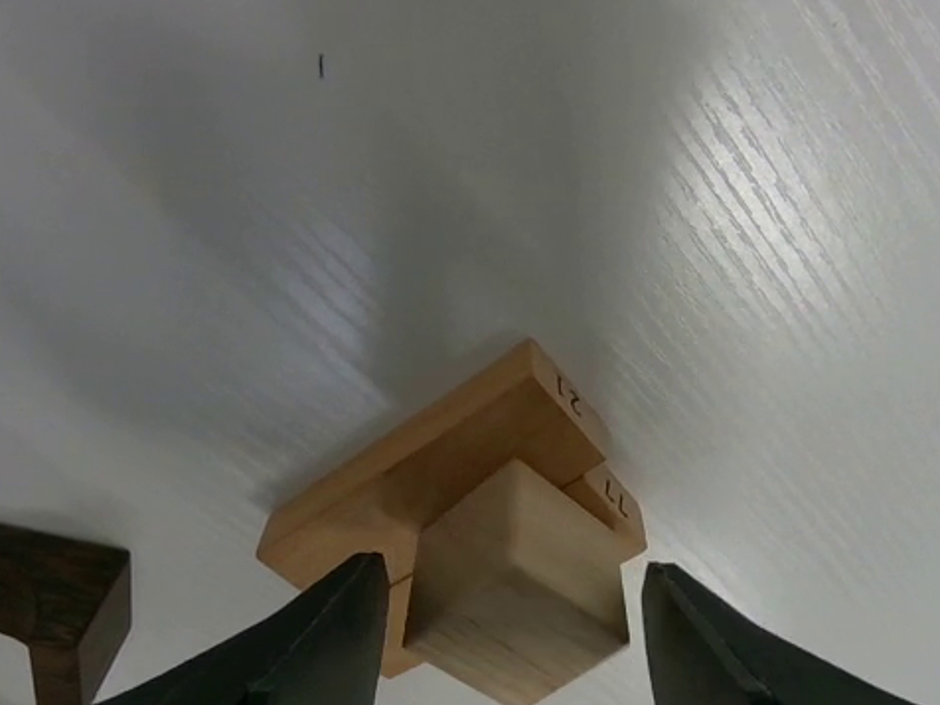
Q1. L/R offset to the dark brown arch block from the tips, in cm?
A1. Left by 10.2 centimeters.

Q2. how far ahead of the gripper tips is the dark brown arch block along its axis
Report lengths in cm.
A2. ~1.0 centimeters.

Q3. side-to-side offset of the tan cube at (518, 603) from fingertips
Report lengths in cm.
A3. Right by 0.2 centimeters.

